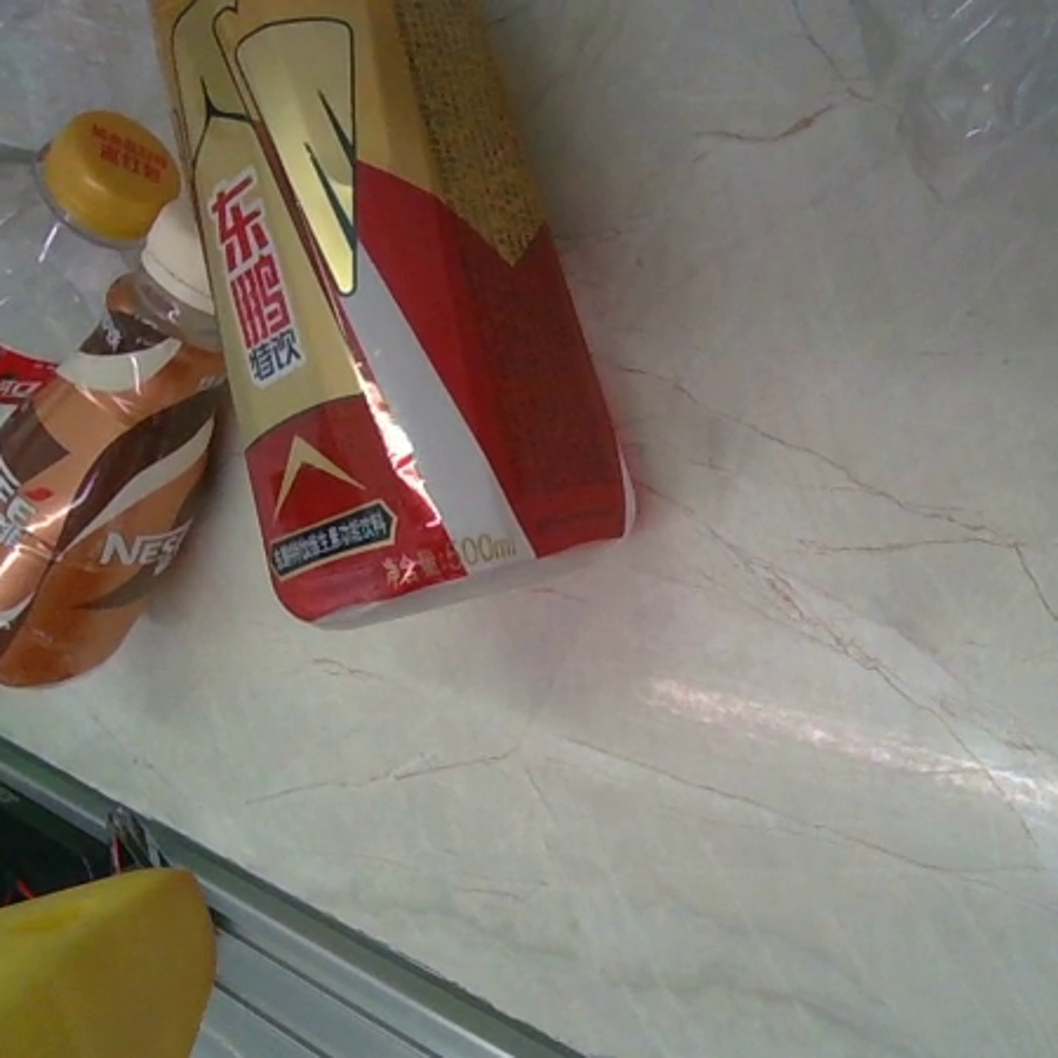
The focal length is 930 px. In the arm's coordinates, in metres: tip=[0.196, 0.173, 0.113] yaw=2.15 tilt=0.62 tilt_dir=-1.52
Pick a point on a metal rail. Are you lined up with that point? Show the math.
Metal rail: at (332, 988)
Where the gripper would land if it went straight down: (944, 669)
Error right in the picture ≈ -0.207 m
Error up in the picture ≈ -0.144 m
Picture right, in the arm's axes = (cos(yaw), sin(yaw)) = (cos(2.15), sin(2.15)) = (-0.547, 0.837)
Picture up, in the arm's axes = (-sin(yaw), cos(yaw)) = (-0.837, -0.547)
Move = error right × picture right + error up × picture up = -0.207 × (-0.547, 0.837) + (-0.144) × (-0.837, -0.547) = (0.234, -0.094) m
New position = tip + move = (0.196, 0.173) + (0.234, -0.094) = (0.430, 0.079) m
Distance to move = √(0.234² + (-0.094)²) = 0.252 m
Lined up (within 0.02 m)? 0.252 ≥ 0.02, so no
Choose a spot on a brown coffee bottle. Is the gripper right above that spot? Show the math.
Brown coffee bottle: at (71, 494)
Where the gripper would land if it went straight down: (944, 669)
Error right in the picture ≈ -0.233 m
Error up in the picture ≈ 0.031 m
Picture right, in the arm's axes = (cos(yaw), sin(yaw)) = (cos(2.15), sin(2.15)) = (-0.547, 0.837)
Picture up, in the arm's axes = (-sin(yaw), cos(yaw)) = (-0.837, -0.547)
Move = error right × picture right + error up × picture up = -0.233 × (-0.547, 0.837) + 0.031 × (-0.837, -0.547) = (0.102, -0.212) m
New position = tip + move = (0.196, 0.173) + (0.102, -0.212) = (0.298, -0.039) m
Distance to move = √(0.102² + (-0.212)²) = 0.235 m
Lined up (within 0.02 m)? 0.235 ≥ 0.02, so no
